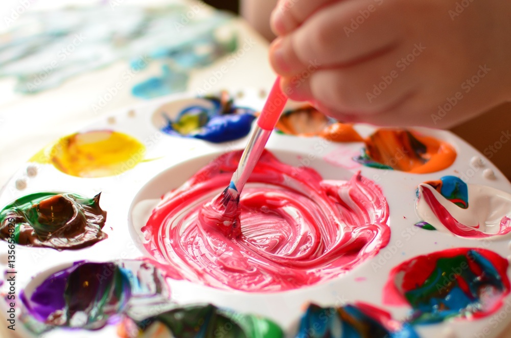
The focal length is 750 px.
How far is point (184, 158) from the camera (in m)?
0.223
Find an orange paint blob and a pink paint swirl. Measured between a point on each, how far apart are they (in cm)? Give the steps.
Orange paint blob: pixel (408, 152), depth ≈ 22.7 cm
Pink paint swirl: pixel (270, 226), depth ≈ 21.1 cm
Offset across the image ≈ 4.7 cm
Depth offset = 22.7 - 21.1 = 1.6 cm
Straight-line distance = √(offset across the image² + depth offset²) = √(4.7² + 1.6²) = 5.0 cm
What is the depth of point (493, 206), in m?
0.201
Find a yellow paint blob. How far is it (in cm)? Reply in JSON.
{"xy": [93, 153], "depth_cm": 22.7}
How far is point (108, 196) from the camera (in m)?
0.205
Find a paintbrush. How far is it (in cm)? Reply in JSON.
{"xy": [249, 161], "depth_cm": 20.4}
